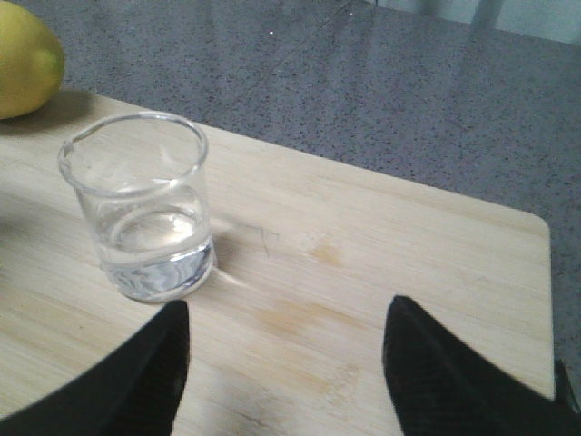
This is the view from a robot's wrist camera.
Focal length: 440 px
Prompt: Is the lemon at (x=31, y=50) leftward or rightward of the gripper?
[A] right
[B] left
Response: B

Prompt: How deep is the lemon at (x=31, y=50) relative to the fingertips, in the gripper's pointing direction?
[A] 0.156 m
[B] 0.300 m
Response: A

